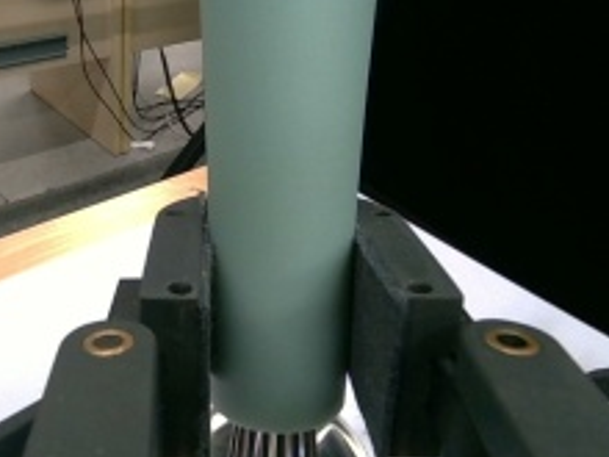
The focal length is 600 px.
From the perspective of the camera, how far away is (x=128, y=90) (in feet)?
5.716

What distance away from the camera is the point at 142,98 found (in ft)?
6.222

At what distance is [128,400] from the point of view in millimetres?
60

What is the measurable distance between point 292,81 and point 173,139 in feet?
6.396

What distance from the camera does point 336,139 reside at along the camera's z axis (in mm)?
86

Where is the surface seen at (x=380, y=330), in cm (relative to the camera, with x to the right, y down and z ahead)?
(1.0, 1.4, 8.6)

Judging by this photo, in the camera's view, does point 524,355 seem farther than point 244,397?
No

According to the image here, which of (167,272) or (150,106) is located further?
(150,106)

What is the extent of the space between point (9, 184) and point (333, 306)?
5.708 ft

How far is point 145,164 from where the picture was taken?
1.821 meters

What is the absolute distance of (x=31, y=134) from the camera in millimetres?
1839

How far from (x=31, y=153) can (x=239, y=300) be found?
1.871 meters

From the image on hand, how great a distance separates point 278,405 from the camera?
9.5 centimetres

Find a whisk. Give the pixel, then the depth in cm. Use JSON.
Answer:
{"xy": [283, 159], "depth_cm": 8.4}

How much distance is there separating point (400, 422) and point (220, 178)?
0.138 feet

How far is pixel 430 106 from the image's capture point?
137.1 centimetres

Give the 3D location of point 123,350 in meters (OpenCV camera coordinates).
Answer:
(-0.021, 0.014, 0.068)

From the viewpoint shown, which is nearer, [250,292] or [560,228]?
[250,292]
